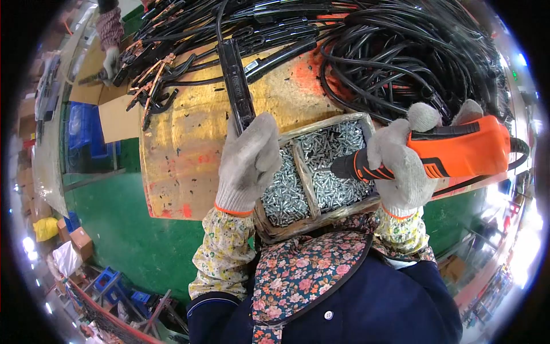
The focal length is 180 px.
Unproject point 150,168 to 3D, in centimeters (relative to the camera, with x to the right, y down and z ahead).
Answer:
(-29.5, -1.2, 32.2)

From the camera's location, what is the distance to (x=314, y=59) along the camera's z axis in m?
0.293

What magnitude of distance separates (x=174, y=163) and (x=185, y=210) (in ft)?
0.349

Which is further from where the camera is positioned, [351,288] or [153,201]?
[153,201]

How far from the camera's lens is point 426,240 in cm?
22.2

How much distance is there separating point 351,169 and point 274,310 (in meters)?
0.189

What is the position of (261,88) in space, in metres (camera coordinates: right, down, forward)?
(-0.035, -0.161, 0.303)

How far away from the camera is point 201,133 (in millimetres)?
316

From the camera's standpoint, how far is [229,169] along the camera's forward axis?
214 mm

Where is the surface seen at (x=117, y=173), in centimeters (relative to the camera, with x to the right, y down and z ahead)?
(-127.4, -0.3, 93.8)

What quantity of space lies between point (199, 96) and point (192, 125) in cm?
6.0

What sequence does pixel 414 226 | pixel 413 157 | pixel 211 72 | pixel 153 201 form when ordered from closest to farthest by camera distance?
pixel 413 157, pixel 414 226, pixel 211 72, pixel 153 201

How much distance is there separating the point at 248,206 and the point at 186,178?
0.563 feet

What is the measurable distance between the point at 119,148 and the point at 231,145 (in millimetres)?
1525

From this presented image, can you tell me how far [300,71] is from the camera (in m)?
0.297

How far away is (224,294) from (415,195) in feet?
0.958

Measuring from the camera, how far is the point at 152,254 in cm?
111.8

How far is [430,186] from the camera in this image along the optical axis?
125 mm

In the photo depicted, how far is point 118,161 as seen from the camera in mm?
1022

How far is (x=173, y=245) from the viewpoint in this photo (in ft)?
3.801

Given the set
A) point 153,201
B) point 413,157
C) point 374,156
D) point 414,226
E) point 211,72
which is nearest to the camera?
point 413,157

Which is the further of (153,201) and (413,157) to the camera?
(153,201)
